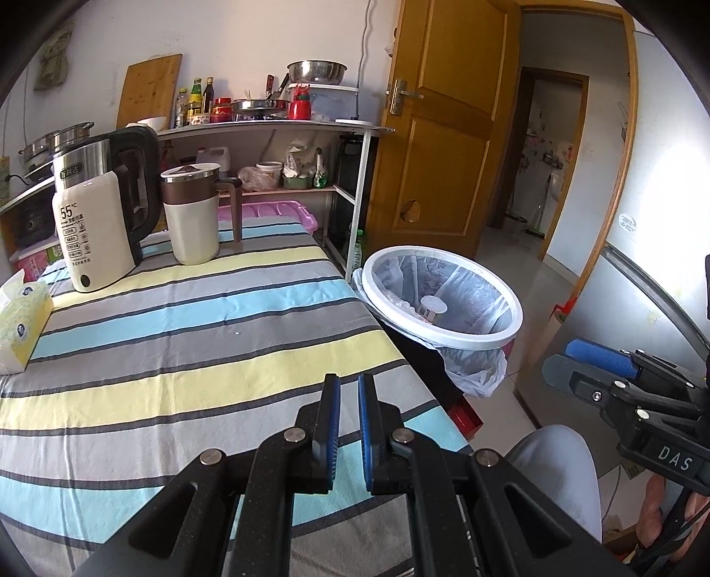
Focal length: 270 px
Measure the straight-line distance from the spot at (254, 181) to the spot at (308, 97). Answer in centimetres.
46.1 centimetres.
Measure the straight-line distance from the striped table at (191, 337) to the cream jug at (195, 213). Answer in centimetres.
17.4 centimetres.
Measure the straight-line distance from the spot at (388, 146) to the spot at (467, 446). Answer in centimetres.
122.9 centimetres.
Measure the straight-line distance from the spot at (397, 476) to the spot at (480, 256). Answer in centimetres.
212.3 centimetres.
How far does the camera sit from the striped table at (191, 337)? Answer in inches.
9.4 inches.
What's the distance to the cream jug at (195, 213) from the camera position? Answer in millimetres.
302 millimetres.
